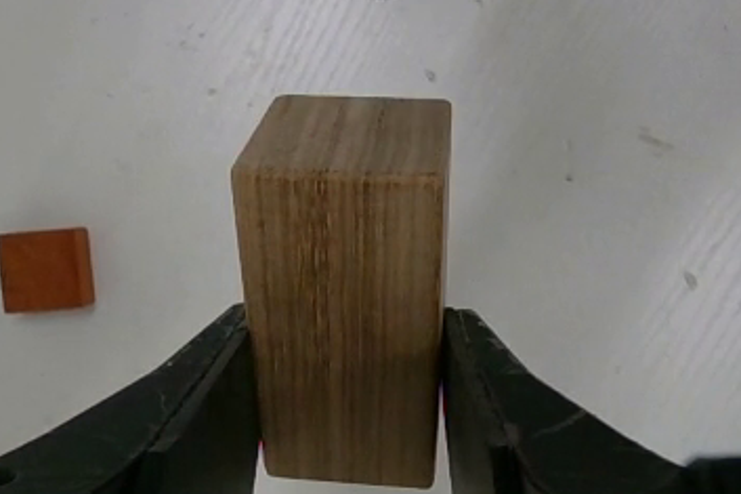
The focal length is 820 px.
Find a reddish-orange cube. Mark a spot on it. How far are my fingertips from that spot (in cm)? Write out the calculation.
Where the fingertips would meet: at (349, 324), depth ≈ 14.9 cm
Reddish-orange cube: at (43, 263), depth ≈ 30.1 cm
Ahead = object depth - fingertip depth = 30.1 - 14.9 = 15.2 cm
Right of the fingertips ≈ -11.9 cm
Down from the fingertips ≈ -0.6 cm
Distance = √(ahead² + right² + down²) = √(15.2² + (-11.9)² + (-0.6)²) = 19.3 cm
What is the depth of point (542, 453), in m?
0.081
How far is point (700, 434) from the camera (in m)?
0.312
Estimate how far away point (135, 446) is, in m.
0.085
